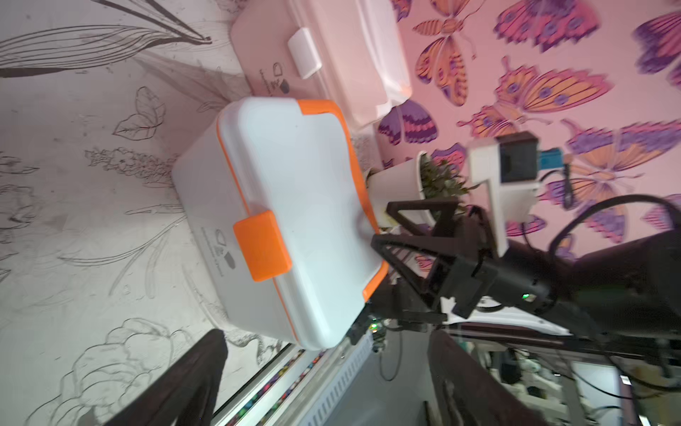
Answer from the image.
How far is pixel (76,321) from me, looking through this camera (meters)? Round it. 0.20m
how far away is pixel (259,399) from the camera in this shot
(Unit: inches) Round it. 12in
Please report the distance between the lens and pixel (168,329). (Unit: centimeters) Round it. 24cm
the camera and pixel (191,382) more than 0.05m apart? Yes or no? Yes
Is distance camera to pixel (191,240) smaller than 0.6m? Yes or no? Yes
